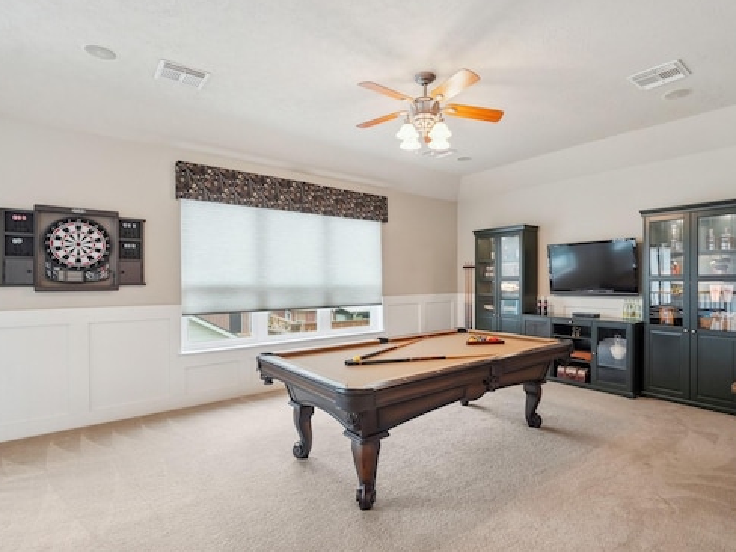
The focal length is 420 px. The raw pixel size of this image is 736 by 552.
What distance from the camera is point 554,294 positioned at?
5736 millimetres

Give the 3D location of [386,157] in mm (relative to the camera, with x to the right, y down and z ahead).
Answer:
(255, -1525, 5454)

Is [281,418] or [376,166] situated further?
[376,166]

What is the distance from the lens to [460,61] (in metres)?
3.01

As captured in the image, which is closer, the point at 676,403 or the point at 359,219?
the point at 676,403

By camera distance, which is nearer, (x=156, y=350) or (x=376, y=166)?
(x=156, y=350)

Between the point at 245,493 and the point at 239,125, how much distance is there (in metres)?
3.33

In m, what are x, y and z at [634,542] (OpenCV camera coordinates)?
(1.37, 1.37, 2.11)

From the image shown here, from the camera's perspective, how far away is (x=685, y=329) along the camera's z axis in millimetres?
4280

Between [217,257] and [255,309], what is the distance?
2.40ft

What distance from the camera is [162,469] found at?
3.11m

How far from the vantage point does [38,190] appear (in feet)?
12.5

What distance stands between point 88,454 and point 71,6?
3091 mm

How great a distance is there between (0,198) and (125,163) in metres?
1.00

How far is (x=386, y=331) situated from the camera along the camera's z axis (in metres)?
6.23

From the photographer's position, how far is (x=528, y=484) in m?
2.73

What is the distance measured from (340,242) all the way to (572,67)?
3435 millimetres

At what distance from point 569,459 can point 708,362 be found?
7.41ft

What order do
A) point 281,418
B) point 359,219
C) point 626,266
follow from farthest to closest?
point 359,219, point 626,266, point 281,418

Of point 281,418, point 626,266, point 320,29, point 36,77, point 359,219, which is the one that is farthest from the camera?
point 359,219

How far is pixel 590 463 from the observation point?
118 inches

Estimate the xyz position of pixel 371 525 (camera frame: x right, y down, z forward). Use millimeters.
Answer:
(26, 1385, 2349)

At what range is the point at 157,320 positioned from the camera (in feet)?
14.4
